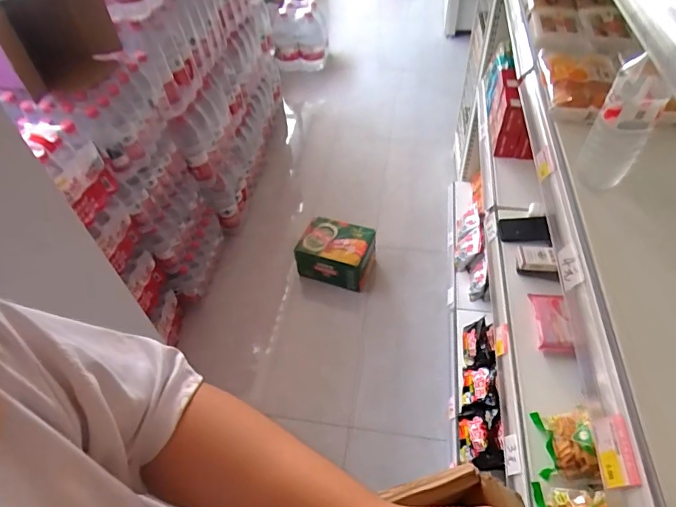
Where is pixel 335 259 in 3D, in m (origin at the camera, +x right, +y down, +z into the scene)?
(-0.010, 0.024, 1.689)

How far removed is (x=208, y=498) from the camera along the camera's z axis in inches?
15.12

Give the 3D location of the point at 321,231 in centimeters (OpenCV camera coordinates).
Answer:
(-6.6, -9.0, 180.4)

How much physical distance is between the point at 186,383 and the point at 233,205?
1.62 m

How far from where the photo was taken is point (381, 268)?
190.3 centimetres

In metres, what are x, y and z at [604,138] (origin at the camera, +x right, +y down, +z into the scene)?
(0.364, -0.158, 0.616)

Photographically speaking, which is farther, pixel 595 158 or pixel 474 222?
pixel 474 222

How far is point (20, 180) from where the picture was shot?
2.982 ft

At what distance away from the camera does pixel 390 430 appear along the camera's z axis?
4.682 feet

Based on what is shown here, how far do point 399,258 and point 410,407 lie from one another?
0.66 metres

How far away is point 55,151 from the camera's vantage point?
1.04 metres

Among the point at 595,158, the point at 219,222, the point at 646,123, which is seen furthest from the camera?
the point at 219,222

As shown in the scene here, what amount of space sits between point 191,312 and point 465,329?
100.6cm

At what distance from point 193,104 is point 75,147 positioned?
1.875 feet

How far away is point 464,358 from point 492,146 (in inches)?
26.39

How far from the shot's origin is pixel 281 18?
244.3 centimetres

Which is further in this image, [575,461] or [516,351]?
[516,351]

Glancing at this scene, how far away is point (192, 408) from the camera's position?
0.40m

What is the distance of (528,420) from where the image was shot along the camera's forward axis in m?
0.86

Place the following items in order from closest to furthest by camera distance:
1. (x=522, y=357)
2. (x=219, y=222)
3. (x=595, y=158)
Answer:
1. (x=595, y=158)
2. (x=522, y=357)
3. (x=219, y=222)

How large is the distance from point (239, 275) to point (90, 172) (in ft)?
3.00

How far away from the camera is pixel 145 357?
0.41 meters

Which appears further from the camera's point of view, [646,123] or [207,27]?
[207,27]
